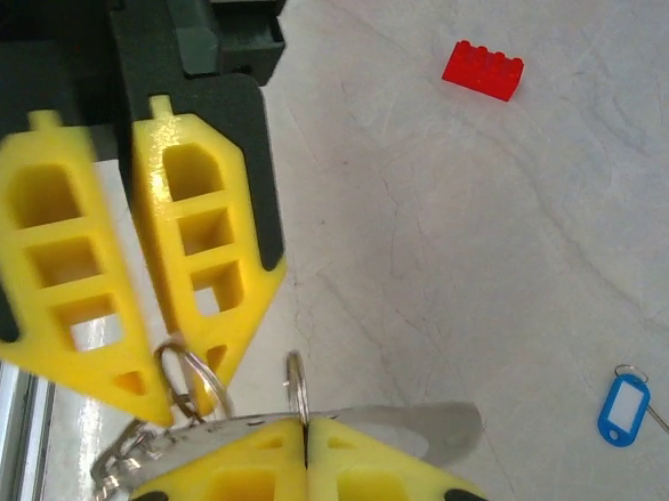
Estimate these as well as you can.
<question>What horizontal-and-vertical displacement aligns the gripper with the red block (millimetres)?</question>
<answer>Right by 159 millimeters, then up by 61 millimeters</answer>
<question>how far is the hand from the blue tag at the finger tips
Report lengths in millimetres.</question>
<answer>282 millimeters</answer>
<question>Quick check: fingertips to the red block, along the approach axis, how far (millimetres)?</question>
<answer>364 millimeters</answer>
